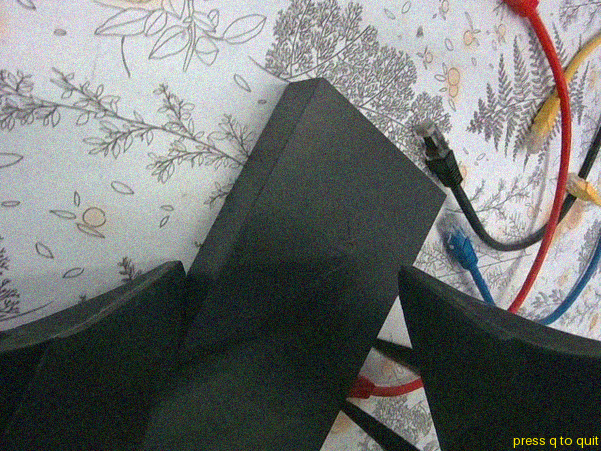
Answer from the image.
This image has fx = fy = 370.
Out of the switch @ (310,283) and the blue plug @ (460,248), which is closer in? switch
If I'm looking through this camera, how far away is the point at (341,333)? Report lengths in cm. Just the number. 17
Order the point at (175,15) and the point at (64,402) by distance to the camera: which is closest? point at (64,402)
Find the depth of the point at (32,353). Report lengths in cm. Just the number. 6
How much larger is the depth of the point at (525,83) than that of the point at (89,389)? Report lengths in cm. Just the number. 17
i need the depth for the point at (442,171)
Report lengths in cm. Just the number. 21
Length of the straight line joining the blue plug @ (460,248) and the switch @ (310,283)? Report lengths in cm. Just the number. 13
